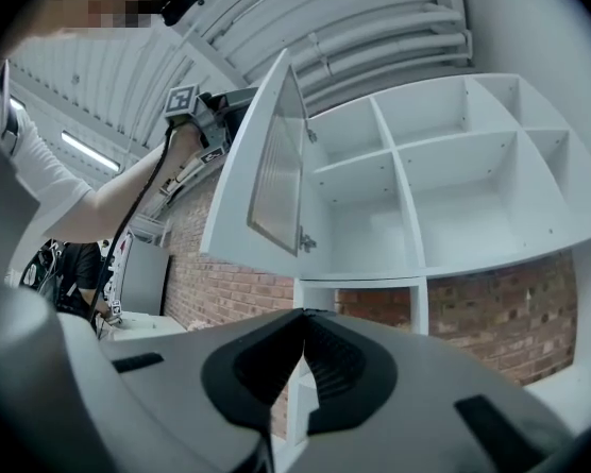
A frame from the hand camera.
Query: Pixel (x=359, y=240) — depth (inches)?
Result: I'd estimate 22.5 in.
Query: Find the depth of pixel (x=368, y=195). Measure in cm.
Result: 55.7 cm from the camera.
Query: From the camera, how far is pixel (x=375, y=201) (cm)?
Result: The depth is 57.5 cm.
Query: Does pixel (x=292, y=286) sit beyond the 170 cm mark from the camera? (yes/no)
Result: No.
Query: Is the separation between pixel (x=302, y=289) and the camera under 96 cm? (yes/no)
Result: Yes.
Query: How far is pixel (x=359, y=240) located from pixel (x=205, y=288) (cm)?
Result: Around 121.4 cm.
